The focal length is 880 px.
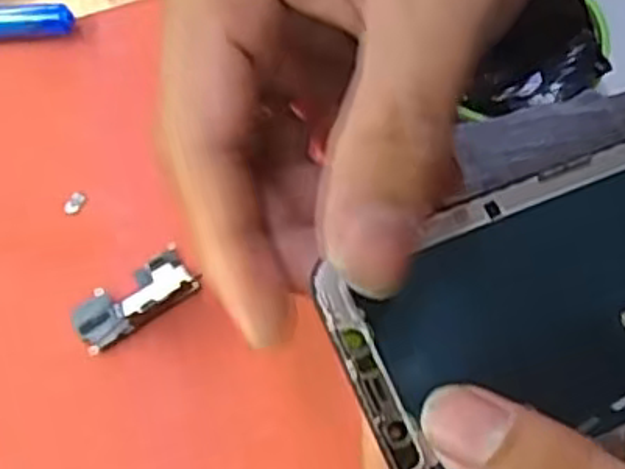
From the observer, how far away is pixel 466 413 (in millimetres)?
173

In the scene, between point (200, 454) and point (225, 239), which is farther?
point (200, 454)

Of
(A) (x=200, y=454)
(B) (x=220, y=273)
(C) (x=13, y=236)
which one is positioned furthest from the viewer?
(C) (x=13, y=236)

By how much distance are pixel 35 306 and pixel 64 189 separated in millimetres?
38

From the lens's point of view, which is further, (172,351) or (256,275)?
(172,351)

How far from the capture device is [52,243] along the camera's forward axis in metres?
0.28

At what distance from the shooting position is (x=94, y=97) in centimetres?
29.5

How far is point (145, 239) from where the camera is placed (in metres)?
0.27

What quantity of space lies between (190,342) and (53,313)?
0.04 meters

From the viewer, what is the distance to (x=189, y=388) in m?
0.25

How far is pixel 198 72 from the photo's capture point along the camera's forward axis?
185 mm

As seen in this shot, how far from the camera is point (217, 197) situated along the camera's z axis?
19.1 centimetres

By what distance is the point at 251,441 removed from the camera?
24.1cm

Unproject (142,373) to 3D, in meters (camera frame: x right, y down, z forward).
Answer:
(-0.046, 0.039, 0.252)

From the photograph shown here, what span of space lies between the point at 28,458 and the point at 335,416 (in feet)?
0.27

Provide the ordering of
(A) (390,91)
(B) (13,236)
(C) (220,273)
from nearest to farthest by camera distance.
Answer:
(A) (390,91) < (C) (220,273) < (B) (13,236)

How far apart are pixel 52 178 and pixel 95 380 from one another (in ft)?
0.23

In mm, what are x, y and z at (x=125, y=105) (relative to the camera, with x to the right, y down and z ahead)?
(-58, -41, 291)

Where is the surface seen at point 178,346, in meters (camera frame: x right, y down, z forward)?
(-0.037, 0.032, 0.253)

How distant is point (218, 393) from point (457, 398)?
0.09m

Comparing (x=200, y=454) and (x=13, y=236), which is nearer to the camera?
(x=200, y=454)

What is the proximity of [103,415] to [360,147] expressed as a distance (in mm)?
123

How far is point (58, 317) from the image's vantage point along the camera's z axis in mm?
266
